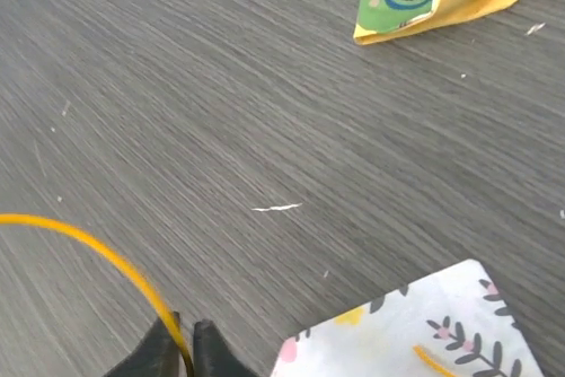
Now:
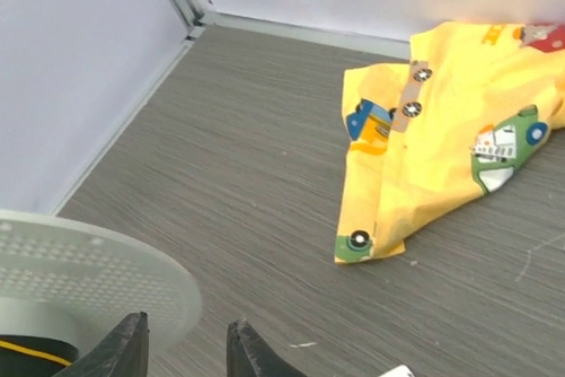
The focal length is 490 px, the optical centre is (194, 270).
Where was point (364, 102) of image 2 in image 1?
out of view
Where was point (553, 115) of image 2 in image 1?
out of view
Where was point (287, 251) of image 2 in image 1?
[268, 25]
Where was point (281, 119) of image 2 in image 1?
out of view
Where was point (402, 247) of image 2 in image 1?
out of view
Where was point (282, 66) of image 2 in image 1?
out of view
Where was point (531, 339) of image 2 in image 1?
out of view
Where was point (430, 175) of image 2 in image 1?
out of view
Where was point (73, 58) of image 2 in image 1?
out of view
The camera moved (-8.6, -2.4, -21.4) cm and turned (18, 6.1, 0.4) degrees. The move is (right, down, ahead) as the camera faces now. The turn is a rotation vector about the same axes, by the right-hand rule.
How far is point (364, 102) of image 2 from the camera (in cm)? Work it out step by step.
Match in image 1: out of view, so can't triangulate
Estimated depth ≈ 51.0 cm
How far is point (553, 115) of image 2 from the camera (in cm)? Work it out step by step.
Match in image 1: out of view, so can't triangulate
Estimated depth ≈ 40.1 cm
